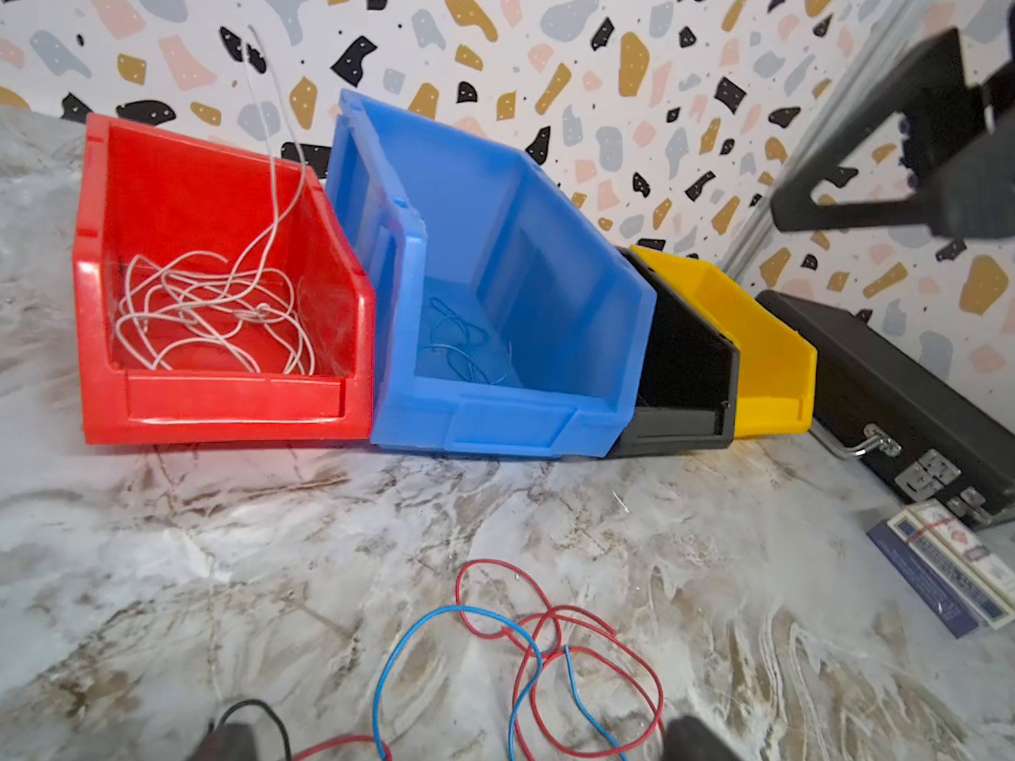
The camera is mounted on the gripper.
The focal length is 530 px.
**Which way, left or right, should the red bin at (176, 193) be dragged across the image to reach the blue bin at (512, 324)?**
Right

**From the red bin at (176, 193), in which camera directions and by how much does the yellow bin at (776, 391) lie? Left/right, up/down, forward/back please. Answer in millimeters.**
Right by 450 millimetres, down by 93 millimetres and forward by 163 millimetres

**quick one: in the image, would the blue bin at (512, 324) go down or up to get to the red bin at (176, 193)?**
Up

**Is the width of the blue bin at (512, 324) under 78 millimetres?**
No

